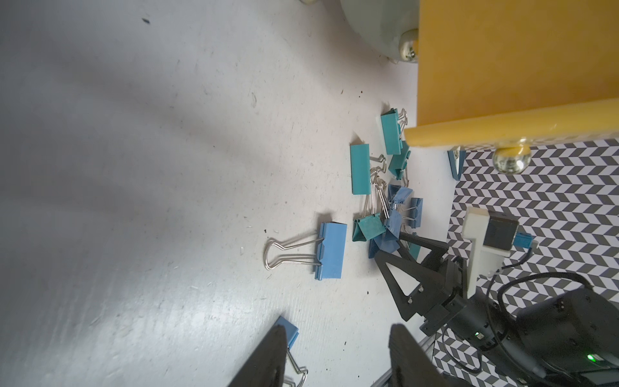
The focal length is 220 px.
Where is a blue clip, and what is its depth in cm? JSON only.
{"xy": [329, 254], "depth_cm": 20.9}
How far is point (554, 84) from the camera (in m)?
0.073
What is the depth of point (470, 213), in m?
0.225
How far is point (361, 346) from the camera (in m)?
0.311
